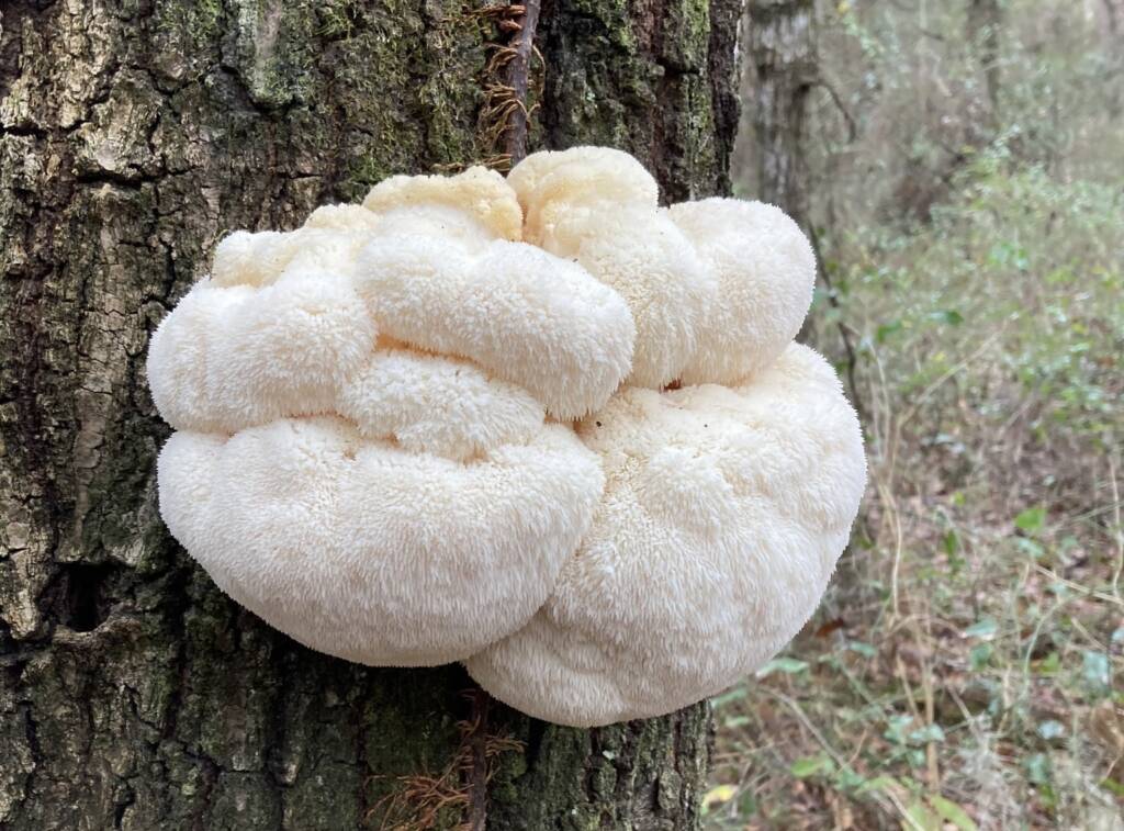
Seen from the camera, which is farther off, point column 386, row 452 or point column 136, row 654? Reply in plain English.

Point column 136, row 654.

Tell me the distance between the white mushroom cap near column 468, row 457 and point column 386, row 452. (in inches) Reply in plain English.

1.2 inches

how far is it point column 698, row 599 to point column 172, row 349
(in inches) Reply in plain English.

They're about 8.8 inches apart.

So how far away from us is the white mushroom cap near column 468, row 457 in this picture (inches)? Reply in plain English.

Roughly 15.8 inches.

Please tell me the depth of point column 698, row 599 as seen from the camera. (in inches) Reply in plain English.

Maybe 16.1 inches.

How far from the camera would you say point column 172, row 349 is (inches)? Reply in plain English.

16.6 inches from the camera.

